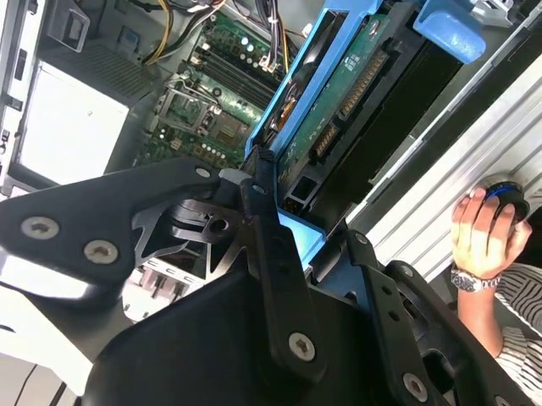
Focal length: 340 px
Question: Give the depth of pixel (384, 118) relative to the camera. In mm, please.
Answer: ~109 mm

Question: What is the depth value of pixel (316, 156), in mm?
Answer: ~119 mm

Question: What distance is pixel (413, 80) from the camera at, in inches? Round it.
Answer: ~4 in

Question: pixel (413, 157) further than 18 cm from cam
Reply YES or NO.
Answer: YES

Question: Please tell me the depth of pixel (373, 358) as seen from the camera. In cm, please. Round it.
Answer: ~7 cm

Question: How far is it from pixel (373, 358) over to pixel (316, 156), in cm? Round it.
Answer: ~7 cm

